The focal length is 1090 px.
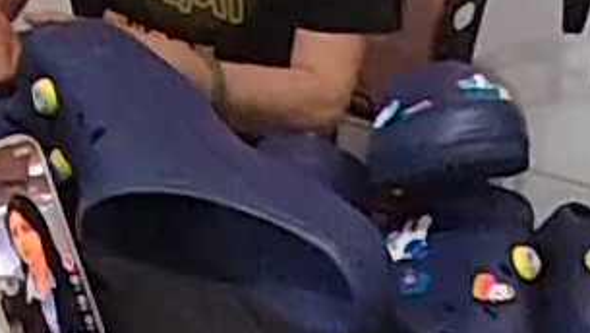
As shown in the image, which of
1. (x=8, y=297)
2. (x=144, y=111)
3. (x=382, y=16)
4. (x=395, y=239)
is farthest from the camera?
(x=382, y=16)

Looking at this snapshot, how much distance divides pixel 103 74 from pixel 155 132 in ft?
0.239

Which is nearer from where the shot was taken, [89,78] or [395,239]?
[89,78]

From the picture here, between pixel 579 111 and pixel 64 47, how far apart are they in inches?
48.66

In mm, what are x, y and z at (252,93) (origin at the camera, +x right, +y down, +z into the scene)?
(-44, -74, 1125)

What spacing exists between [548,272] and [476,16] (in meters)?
0.749

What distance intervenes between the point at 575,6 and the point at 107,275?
76.7 cm

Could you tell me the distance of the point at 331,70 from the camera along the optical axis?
1160 mm

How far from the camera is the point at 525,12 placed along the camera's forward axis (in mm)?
1543

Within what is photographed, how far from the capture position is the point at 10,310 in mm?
595

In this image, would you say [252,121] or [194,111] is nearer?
[194,111]

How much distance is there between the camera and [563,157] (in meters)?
1.829

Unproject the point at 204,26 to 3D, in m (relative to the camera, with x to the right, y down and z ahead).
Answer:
(-0.094, -0.145, 1.137)

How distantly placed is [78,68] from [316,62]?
477 mm

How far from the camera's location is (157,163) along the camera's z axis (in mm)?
628

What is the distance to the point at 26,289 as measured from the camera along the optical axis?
1.989 ft

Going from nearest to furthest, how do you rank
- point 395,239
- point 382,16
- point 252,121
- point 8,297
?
point 8,297, point 395,239, point 252,121, point 382,16

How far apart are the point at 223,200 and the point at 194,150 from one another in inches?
1.60

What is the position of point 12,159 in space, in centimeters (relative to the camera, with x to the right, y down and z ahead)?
(-16.2, -0.4, 61.8)

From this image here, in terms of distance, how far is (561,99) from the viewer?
1.804 metres

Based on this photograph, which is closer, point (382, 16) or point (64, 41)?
point (64, 41)

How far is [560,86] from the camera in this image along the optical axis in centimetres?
184.5

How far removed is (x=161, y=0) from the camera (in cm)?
116.1
